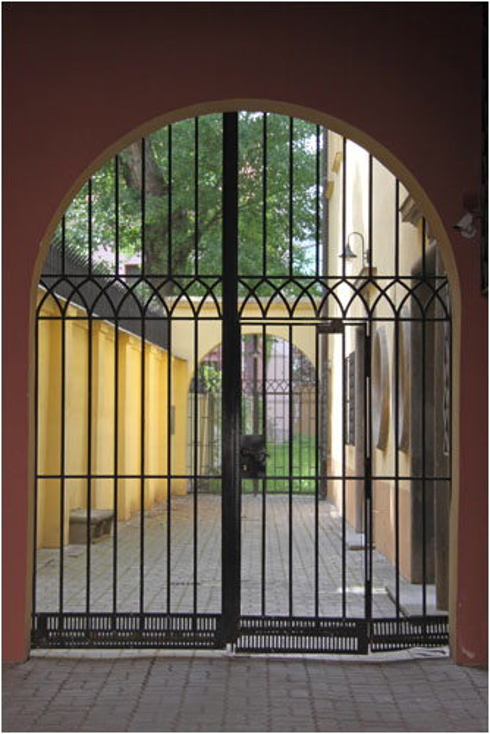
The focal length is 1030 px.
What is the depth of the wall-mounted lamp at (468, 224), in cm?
636.9
